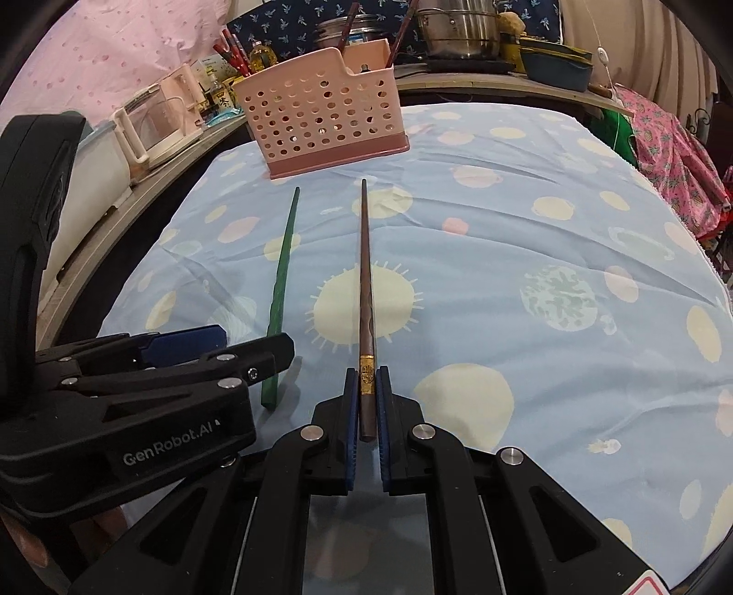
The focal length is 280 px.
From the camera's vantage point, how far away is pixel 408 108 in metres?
0.429

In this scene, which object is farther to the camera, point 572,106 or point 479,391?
point 572,106

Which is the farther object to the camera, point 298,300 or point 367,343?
point 298,300

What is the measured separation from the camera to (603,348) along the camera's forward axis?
0.114 m

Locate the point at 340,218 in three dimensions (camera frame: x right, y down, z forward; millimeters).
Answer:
(-24, -75, 232)

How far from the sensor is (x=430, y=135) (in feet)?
1.043

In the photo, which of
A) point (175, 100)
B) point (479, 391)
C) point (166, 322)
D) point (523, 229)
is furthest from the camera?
point (175, 100)

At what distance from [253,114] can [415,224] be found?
251 mm

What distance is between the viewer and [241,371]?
0.313 feet

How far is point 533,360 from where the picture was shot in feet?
0.404

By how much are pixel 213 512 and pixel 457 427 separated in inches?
4.05

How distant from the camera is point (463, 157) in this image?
26.1cm

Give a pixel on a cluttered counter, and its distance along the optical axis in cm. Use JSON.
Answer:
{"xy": [481, 79], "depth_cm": 50.2}

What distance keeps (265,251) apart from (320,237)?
1.97 inches

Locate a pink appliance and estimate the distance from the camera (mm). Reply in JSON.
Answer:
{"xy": [160, 119], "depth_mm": 498}

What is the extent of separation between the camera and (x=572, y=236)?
16.5 cm

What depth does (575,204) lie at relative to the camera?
0.186m

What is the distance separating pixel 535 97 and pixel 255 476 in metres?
0.905

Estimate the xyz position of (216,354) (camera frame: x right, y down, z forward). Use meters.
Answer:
(-0.057, 0.017, 0.095)
